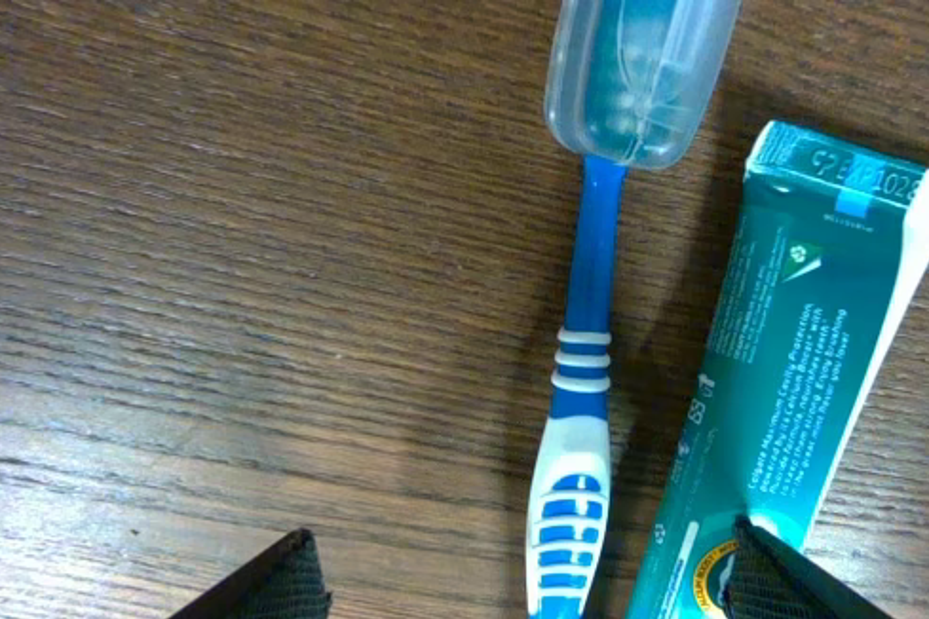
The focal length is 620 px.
**Question:** how far till the fingertips are even with the teal toothpaste tube seen at column 848, row 211
Use meters.
**Answer:** 0.018 m

**Question:** left shift needed to align gripper with the teal toothpaste tube seen at column 848, row 211?
**Answer:** no

**Question:** Tool frame: the teal toothpaste tube seen at column 848, row 211's up/down offset from the tool axis in meters?
**Answer:** 0.050 m up

